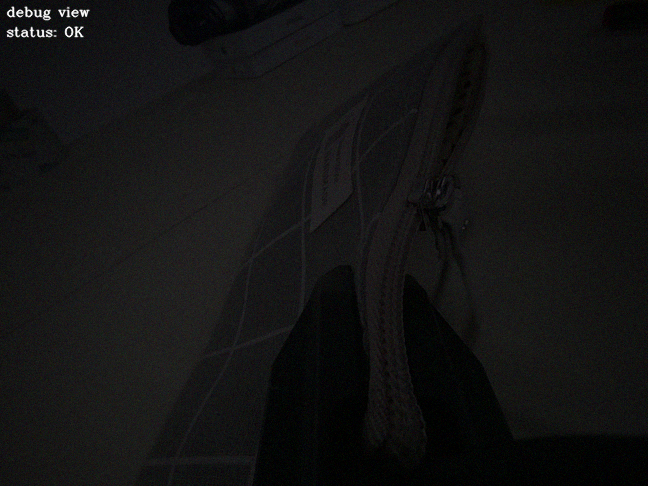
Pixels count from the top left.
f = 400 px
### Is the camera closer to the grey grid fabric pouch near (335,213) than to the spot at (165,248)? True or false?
true

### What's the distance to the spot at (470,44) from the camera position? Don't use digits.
thirteen centimetres

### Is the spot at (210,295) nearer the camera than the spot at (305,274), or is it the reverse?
the spot at (305,274)

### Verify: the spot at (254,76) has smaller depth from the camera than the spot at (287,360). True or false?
false

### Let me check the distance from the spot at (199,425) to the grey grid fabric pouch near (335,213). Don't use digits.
eight centimetres

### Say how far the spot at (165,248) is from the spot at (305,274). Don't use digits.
fifteen centimetres

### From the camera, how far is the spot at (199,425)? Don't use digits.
eleven centimetres

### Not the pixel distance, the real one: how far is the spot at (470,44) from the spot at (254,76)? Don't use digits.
forty-one centimetres

